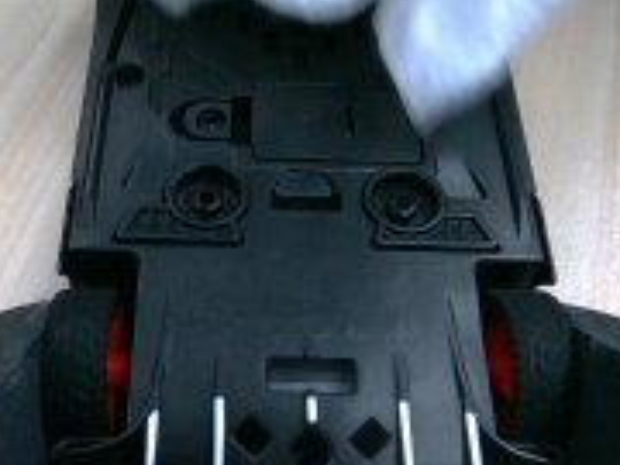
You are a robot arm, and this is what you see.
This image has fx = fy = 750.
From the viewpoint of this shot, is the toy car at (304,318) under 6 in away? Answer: Yes
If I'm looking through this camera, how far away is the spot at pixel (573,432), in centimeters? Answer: 8.7 cm
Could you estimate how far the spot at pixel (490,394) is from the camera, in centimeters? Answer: 8.3 cm
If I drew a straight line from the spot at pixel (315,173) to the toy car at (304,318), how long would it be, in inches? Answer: 0.8 in
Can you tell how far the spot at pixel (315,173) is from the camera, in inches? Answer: 3.8 in
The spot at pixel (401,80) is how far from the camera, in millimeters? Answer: 104 mm
